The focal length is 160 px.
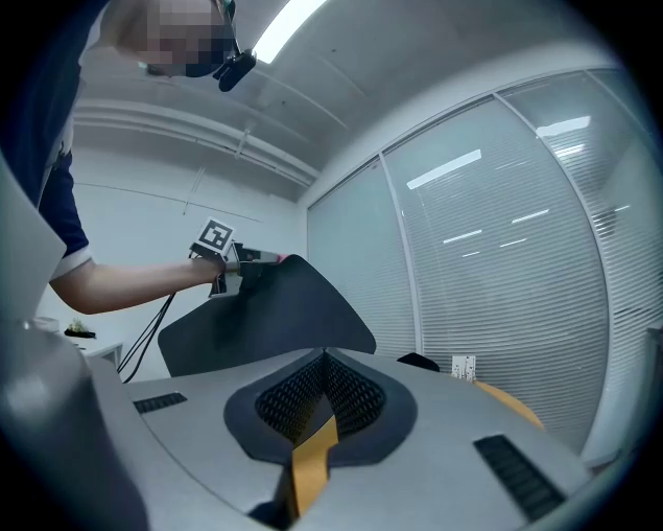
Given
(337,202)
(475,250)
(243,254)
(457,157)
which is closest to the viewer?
(243,254)

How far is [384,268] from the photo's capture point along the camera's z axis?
1.025 metres

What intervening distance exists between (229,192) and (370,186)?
4.839 feet

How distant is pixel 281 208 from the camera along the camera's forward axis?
1898 mm

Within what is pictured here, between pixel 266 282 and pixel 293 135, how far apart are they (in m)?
2.110

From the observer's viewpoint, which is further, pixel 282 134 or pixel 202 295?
pixel 282 134

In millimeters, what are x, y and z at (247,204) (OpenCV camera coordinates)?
(-938, -698, 1608)

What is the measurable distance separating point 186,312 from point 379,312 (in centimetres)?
152.5

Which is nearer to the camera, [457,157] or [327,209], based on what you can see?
[457,157]

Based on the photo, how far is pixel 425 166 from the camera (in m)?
0.878

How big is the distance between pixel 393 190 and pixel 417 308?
818 millimetres

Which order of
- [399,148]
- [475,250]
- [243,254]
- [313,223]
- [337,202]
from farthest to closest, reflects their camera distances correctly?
[313,223]
[337,202]
[399,148]
[475,250]
[243,254]

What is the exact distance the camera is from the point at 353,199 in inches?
52.39

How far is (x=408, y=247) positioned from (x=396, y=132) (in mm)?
1012

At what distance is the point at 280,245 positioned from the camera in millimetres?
1756

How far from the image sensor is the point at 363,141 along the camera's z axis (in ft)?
4.321

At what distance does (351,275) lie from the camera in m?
1.222

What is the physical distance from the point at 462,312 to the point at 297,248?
1665 mm

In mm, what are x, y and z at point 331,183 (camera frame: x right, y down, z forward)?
(0, -867, 1571)

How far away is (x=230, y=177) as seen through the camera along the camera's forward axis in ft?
5.010

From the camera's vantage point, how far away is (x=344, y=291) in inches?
49.32

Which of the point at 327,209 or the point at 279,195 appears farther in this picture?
the point at 279,195

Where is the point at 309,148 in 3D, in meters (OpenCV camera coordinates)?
(-0.307, -1.656, 1.961)
